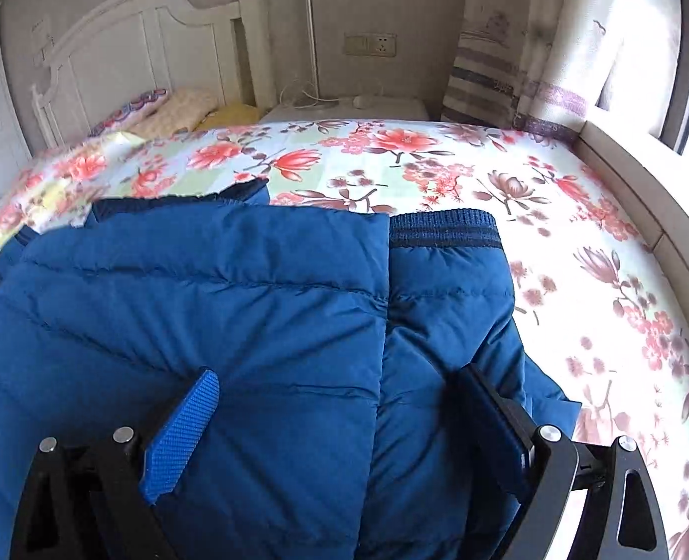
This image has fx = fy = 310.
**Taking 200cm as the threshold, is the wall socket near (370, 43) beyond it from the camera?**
Nope

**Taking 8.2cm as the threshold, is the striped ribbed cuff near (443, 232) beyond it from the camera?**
Yep

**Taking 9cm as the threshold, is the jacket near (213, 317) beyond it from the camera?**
Yep

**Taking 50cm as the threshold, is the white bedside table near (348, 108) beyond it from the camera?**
Yep

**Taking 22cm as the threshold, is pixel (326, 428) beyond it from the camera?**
Nope

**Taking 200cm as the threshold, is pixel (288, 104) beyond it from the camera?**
Nope

